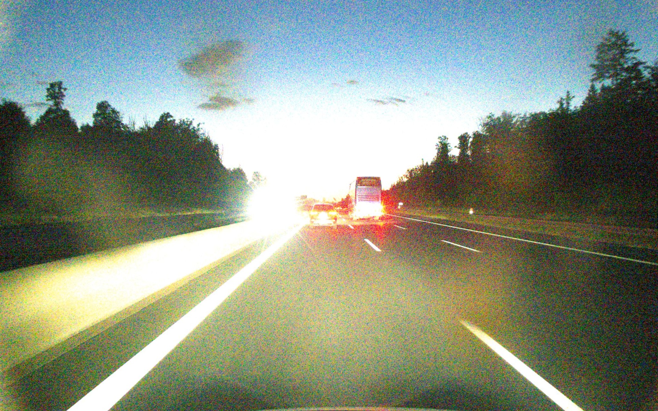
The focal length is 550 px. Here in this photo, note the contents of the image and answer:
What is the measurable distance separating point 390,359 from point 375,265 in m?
8.43

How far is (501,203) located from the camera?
61120 mm

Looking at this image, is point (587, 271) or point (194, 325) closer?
point (194, 325)

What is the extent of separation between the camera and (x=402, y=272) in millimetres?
12618

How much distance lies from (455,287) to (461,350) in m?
4.54

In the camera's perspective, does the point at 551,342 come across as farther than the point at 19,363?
Yes

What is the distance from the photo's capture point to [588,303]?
8813mm

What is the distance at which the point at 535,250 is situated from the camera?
61.8 ft

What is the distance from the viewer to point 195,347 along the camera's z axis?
5.90 metres

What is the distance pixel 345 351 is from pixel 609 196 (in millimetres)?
35534

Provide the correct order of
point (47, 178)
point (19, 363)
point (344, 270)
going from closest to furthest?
point (19, 363) < point (344, 270) < point (47, 178)

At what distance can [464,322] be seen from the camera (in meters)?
7.25

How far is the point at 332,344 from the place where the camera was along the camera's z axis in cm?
604

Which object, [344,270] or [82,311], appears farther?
[344,270]

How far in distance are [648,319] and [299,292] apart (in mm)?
5257

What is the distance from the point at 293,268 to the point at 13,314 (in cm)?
816

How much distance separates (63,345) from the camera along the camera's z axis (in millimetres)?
5852

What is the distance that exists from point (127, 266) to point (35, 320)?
2997 mm

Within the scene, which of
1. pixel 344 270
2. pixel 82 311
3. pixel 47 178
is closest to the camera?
pixel 82 311

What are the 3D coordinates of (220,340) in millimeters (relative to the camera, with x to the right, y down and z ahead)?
(-1285, 1483, 6228)

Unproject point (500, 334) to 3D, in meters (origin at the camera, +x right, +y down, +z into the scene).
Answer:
(1.97, 1.50, 6.56)

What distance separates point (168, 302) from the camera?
8.44 metres

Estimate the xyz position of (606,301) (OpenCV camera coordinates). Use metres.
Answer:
(4.39, 1.53, 8.93)
